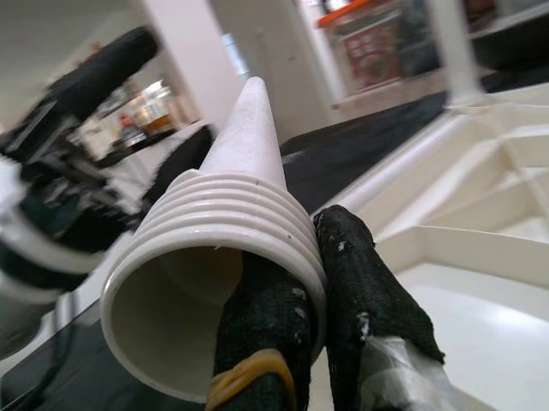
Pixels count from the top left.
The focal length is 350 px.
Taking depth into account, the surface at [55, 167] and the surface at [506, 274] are 27.4 cm apart.
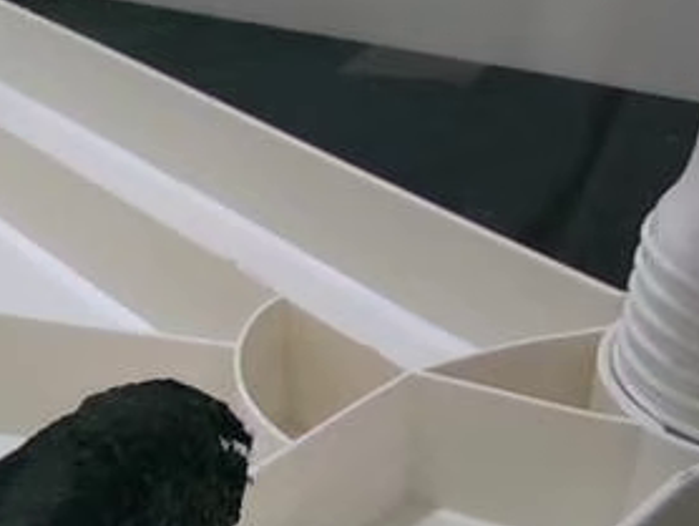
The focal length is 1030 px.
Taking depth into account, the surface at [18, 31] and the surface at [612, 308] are 24.9 cm apart.
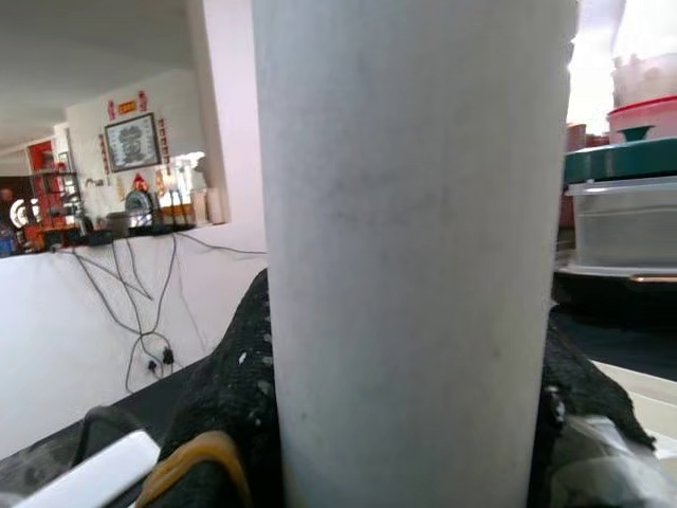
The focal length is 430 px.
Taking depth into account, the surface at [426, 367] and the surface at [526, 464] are 2.3 cm apart.
